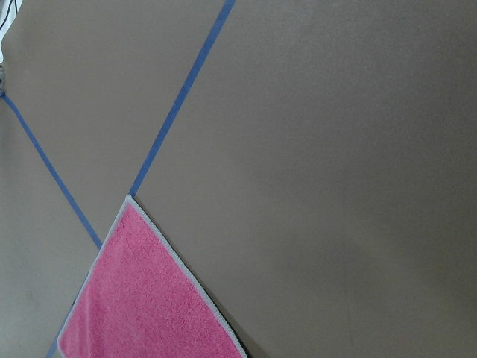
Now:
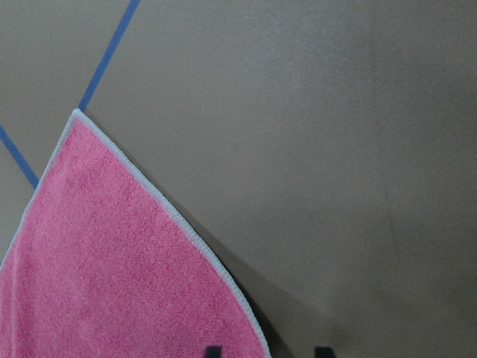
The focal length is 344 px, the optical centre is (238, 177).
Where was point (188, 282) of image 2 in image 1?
[215, 347]
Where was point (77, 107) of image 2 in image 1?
[129, 193]
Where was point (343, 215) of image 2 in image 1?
[319, 323]
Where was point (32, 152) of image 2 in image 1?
[94, 219]
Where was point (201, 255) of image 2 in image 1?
[225, 331]
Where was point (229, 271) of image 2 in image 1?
[243, 345]
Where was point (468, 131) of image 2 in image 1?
[399, 286]
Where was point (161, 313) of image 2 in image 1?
out of view
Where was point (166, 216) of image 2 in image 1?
[199, 297]
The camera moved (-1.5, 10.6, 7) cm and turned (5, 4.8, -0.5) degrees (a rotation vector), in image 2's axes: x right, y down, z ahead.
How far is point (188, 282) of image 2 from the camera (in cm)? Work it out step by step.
In image 1: (215, 347)
Lens distortion: small
With the camera's turn undone = (215, 347) rotated by (-5, -4.8, 0.5) degrees = (182, 388)
Parallax in y = 388 − 282 = 106 px
Pixels from centre = 388 − 177 = 211 px
Depth = (focal length × move down − pixels from centre × move ahead) / parallax = (344 × 10.6 − 211 × 7) / 106 = (3646.4 − 1477) / 106 = 2169.4 / 106 = 20.5 cm
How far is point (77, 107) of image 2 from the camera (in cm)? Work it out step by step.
In image 1: (129, 193)
Lens distortion: small
With the camera's turn undone = (129, 193) rotated by (-5, -4.8, 0.5) degrees = (95, 223)
Parallax in y = 223 − 107 = 116 px
Pixels from centre = 223 − 177 = 46 px
Depth = (focal length × move down − pixels from centre × move ahead) / parallax = (344 × 10.6 − 46 × 7) / 116 = (3646.4 − 322) / 116 = 3324.4 / 116 = 28.7 cm
